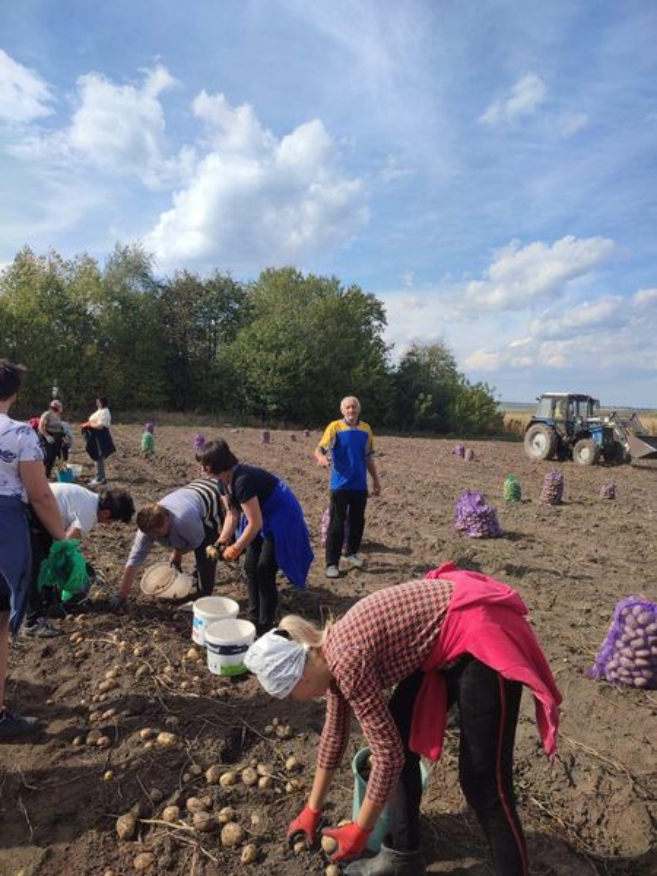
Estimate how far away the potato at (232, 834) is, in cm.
236.7
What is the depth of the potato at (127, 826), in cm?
242.0
